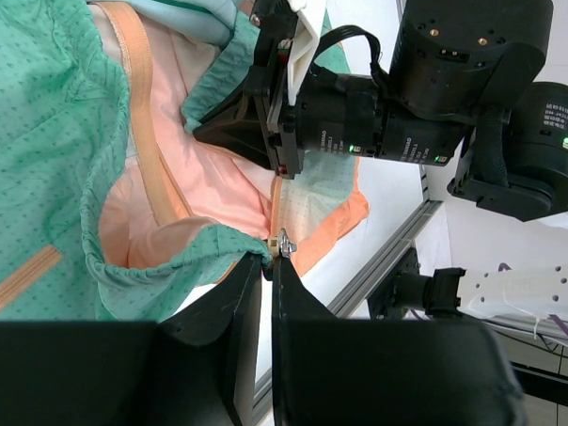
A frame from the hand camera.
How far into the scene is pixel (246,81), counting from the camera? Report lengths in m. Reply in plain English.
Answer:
Close to 0.229 m.
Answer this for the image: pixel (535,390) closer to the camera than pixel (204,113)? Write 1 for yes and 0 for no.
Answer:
0
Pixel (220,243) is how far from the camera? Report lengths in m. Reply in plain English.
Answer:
The depth is 0.155 m.
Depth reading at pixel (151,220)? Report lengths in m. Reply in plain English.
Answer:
Estimated at 0.303 m.
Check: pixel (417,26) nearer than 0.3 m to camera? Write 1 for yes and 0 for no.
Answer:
1
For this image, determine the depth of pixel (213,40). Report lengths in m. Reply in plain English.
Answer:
I'd estimate 0.309 m.
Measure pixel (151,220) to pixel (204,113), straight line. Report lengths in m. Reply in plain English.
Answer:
Somewhere around 0.104 m.
